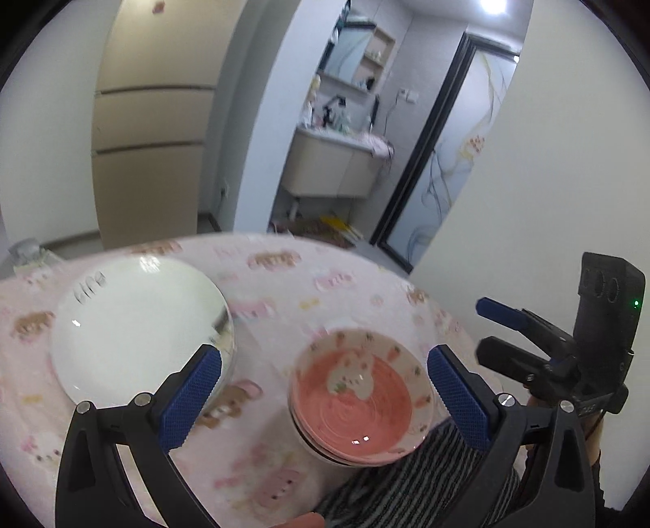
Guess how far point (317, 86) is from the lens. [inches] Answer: 41.6 in
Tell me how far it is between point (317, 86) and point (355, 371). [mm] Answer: 1369 mm
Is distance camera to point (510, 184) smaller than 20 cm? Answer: Nope
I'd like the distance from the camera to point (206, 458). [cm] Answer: 15.6 cm
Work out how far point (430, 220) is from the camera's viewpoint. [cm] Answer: 179.4 cm
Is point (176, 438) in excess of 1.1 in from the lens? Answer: Yep
